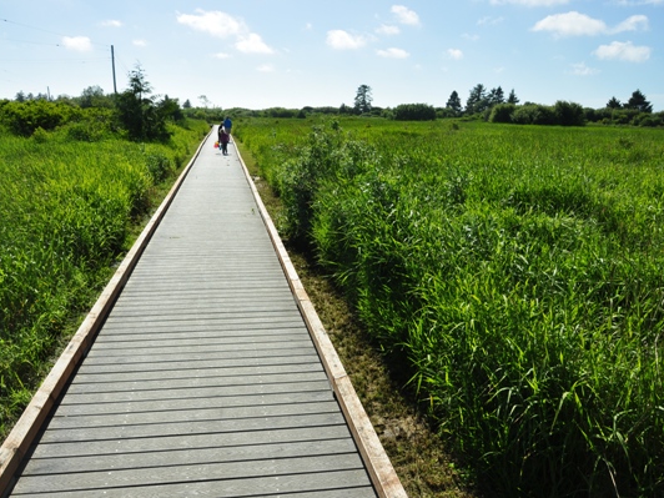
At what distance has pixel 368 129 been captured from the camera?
36779mm

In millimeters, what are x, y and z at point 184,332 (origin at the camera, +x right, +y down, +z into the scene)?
(-1650, 932, 4865)

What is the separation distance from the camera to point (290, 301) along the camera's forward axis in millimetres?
5823

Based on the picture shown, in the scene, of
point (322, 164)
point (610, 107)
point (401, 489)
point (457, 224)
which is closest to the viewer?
point (401, 489)

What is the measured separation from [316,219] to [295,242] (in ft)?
3.29

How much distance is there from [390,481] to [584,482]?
1.16m

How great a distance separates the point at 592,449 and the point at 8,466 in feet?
11.8

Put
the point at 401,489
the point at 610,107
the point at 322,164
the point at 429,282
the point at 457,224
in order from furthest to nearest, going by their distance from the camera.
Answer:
1. the point at 610,107
2. the point at 322,164
3. the point at 457,224
4. the point at 429,282
5. the point at 401,489

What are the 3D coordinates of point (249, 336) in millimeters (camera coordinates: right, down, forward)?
(-923, 970, 4864)

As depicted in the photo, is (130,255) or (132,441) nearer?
(132,441)

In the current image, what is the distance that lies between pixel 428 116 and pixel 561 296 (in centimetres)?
7575

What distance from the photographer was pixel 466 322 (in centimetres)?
352

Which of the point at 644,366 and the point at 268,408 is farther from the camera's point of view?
the point at 268,408

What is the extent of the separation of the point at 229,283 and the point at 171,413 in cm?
294

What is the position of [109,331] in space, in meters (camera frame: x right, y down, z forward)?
(-2.44, 0.90, 4.76)

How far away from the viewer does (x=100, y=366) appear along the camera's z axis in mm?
4105

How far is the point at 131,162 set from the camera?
500 inches

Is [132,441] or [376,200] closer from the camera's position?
[132,441]

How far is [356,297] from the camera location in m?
5.97

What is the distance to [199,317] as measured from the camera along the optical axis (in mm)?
5242

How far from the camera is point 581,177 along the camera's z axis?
888cm

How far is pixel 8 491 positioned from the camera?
273cm

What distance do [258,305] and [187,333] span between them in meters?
1.08
